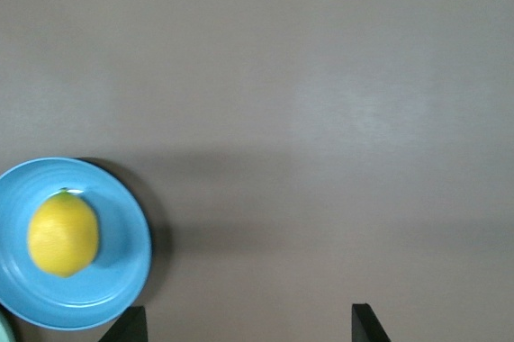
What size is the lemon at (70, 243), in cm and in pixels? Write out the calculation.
Physical size: about 7.5 cm
Edges: (36, 209), (90, 263)
Size in the image = sqrt((90 - 36)^2 + (263 - 209)^2) = 76 px
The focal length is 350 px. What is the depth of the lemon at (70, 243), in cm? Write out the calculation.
Depth = focal length * physical size / size in the image = 350 * 7.5 / 76 = 34.5 cm
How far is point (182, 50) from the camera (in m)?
0.37
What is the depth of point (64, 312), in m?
0.40
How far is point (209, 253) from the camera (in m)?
0.40
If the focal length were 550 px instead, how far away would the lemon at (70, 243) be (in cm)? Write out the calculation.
Depth = focal length * physical size / size in the image = 550 * 7.5 / 76 = 54.3 cm
